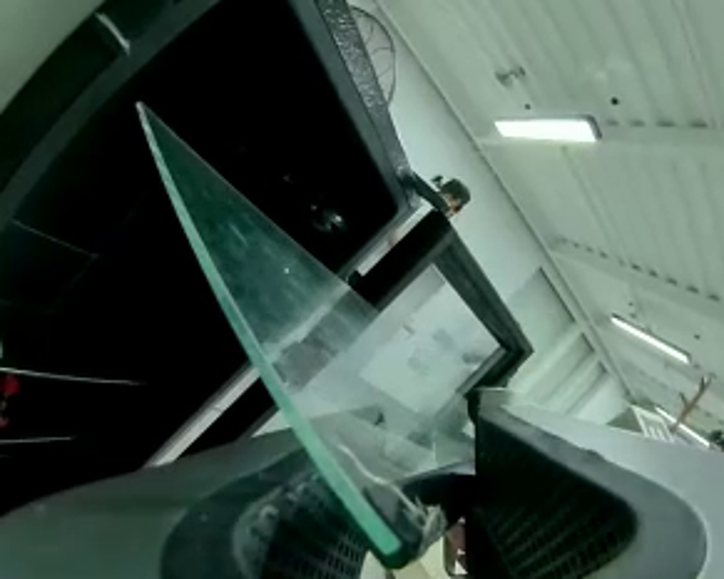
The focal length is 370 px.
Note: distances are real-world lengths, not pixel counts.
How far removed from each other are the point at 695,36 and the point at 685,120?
582 mm

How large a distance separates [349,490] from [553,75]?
305.9 centimetres

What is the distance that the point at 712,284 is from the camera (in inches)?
94.52

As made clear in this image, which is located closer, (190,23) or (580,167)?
(190,23)

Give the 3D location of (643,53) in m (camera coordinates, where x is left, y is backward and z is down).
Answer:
(-1.553, -1.475, -1.299)

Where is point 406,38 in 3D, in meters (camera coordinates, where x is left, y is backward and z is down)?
(-0.383, -3.163, -2.464)

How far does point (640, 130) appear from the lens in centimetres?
190.8

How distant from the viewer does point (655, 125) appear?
180.1 cm

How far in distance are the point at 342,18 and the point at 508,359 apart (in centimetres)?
58.3

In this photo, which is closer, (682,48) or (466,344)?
(466,344)

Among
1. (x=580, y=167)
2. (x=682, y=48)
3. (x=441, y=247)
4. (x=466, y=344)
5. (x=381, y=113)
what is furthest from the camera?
(x=580, y=167)

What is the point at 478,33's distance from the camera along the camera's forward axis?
253.3 centimetres

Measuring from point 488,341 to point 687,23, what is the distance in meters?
1.961

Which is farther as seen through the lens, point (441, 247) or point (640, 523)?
point (441, 247)

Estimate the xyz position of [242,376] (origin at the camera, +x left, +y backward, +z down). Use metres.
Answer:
(0.143, -0.450, 0.105)

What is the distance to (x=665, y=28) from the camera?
4.049ft

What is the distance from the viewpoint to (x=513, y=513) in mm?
85

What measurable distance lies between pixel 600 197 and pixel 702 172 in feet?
4.007

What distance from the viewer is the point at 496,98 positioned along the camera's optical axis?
3088 mm

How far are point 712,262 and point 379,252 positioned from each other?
3262 mm

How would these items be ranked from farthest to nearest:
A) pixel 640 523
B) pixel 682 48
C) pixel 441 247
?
pixel 682 48 > pixel 441 247 > pixel 640 523

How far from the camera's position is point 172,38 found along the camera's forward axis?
0.463 ft

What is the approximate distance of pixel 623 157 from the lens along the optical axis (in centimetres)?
229.5
